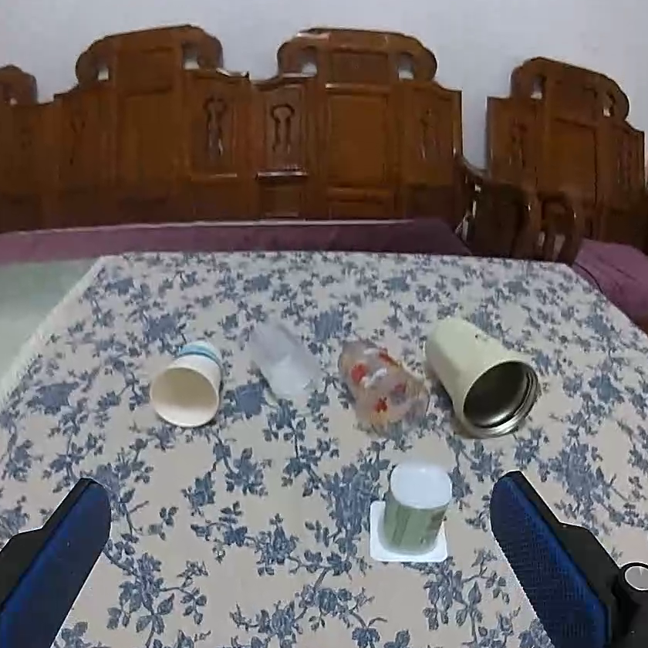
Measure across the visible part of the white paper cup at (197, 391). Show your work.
True size ≈ 6.6 cm
Opposite edges: (169, 365), (217, 410)
Size in pixels = √((217 - 169)² + (410 - 365)²) = 66 px
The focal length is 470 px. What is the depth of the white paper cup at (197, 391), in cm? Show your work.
Distance from the camera = focal length · true size / size in pixels = 470 · 6.6 / 66 = 47.0 cm
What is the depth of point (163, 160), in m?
1.446
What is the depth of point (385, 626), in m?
0.290
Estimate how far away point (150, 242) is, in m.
1.306
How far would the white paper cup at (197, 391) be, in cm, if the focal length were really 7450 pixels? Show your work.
Distance from the camera = focal length · true size / size in pixels = 7450 · 6.6 / 66 = 745.0 cm
